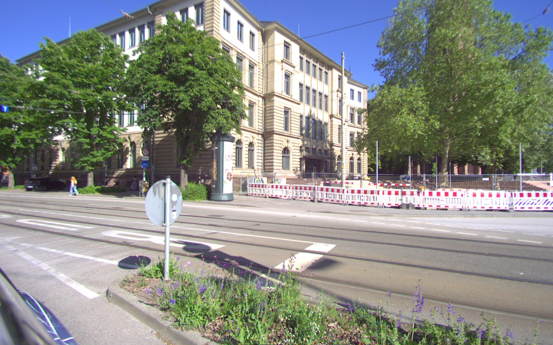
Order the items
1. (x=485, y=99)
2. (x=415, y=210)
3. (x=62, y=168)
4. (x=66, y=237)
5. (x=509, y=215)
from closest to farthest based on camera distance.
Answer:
(x=66, y=237) → (x=509, y=215) → (x=415, y=210) → (x=485, y=99) → (x=62, y=168)

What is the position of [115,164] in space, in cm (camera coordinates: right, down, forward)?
(-1861, -86, 3401)

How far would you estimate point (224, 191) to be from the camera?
19335 mm

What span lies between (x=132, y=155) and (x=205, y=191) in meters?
17.9

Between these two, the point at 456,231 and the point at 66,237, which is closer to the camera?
the point at 66,237

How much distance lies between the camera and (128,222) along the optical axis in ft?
31.8

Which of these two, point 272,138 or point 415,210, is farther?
point 272,138

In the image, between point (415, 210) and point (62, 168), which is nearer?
point (415, 210)

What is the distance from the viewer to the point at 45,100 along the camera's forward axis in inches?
921

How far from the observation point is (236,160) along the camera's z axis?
31057mm

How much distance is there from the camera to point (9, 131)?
102 ft

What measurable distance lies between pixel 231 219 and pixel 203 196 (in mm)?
9739

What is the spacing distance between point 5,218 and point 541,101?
38.1 metres

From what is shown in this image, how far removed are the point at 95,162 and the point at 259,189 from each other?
607 inches

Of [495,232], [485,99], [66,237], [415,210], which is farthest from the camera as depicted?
[485,99]

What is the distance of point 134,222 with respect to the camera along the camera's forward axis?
9754 millimetres

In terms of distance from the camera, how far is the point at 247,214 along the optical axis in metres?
12.6

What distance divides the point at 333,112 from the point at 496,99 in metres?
24.9

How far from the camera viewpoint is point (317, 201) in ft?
64.3

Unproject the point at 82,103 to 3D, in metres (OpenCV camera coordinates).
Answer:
(-16.18, -5.68, 24.49)

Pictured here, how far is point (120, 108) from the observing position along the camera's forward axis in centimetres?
2754

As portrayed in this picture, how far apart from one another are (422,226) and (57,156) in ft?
151

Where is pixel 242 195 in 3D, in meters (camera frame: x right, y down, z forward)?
(-2.54, 1.97, 24.21)
